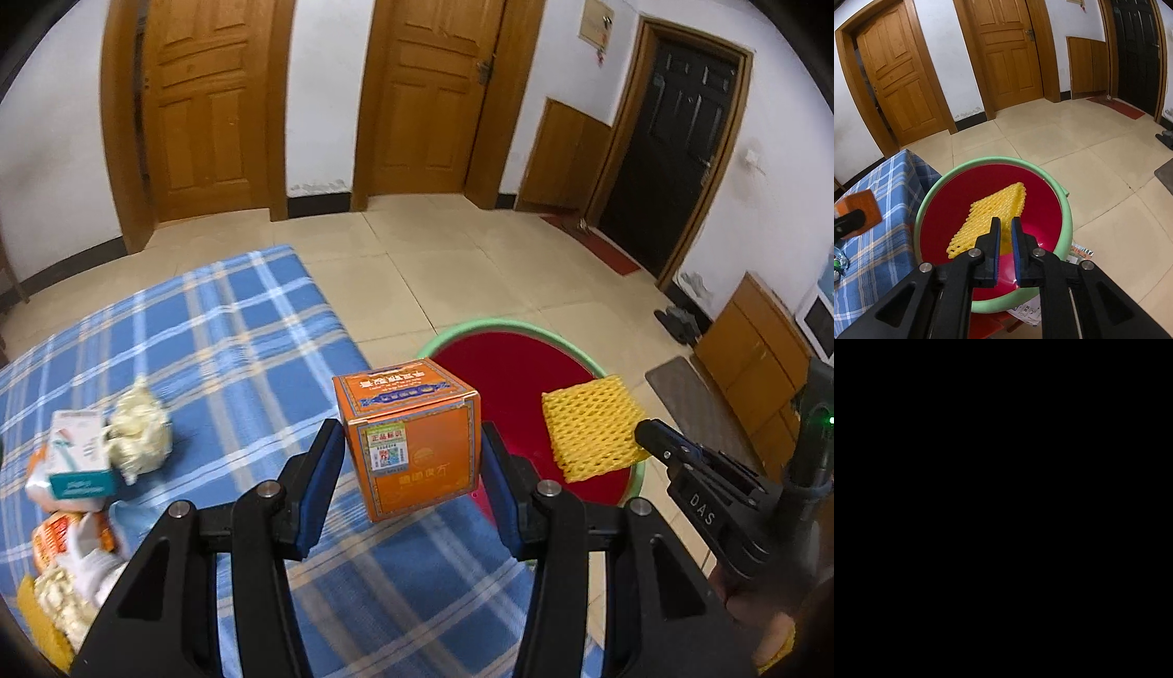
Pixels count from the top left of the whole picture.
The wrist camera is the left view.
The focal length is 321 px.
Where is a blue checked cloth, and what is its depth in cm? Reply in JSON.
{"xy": [220, 334], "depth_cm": 24.9}
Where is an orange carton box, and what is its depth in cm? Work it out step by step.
Pixel: (412, 436)
Opposite edges: (350, 451), (481, 417)
Size in pixels = √((481 − 350)² + (451 − 417)²) = 135 px
Actual size ≈ 4.5 cm
Depth = focal length × actual size / size in pixels = 321 × 4.5 / 135 = 10.7 cm
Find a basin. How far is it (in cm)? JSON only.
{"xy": [501, 326], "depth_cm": 33.8}
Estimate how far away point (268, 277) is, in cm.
31.3
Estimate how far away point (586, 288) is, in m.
1.521
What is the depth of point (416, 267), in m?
1.373
